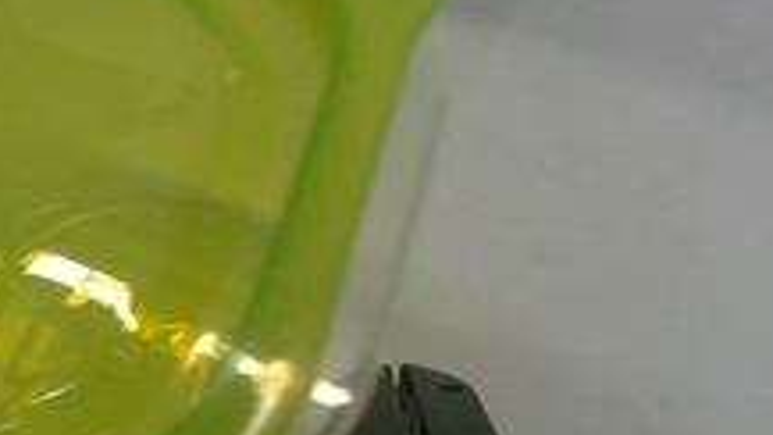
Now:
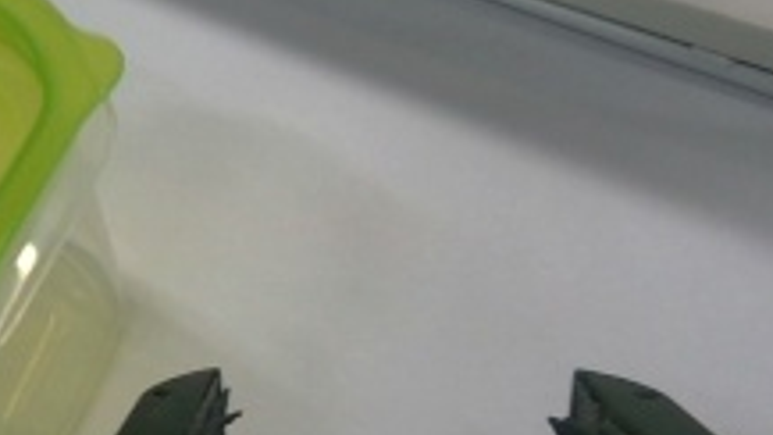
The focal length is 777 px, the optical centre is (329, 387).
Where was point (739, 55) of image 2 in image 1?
out of view
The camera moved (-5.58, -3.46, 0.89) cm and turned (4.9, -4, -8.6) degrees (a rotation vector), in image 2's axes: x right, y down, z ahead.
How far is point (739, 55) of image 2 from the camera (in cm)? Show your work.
Same point in image 1: out of view, so can't triangulate
Depth ≈ 17.3 cm
